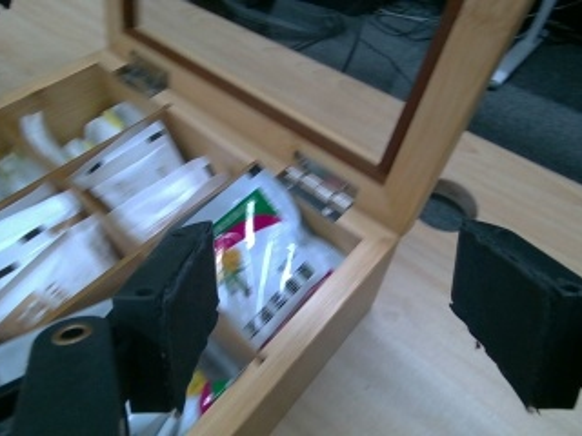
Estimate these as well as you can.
Operator: Guess how far point (444, 177) is from the lens.
Options: 29.9 centimetres | 16.7 centimetres | 95.7 centimetres | 53.5 centimetres
Robot: 29.9 centimetres
Operator: Identify the one closer to the camera: point (359, 26) or point (428, 69).
Options: point (359, 26) | point (428, 69)
Robot: point (428, 69)
Operator: Tell me by how much point (37, 117) is farther from the camera than point (120, 335).
Options: 36.0 centimetres | 16.8 centimetres
Robot: 16.8 centimetres
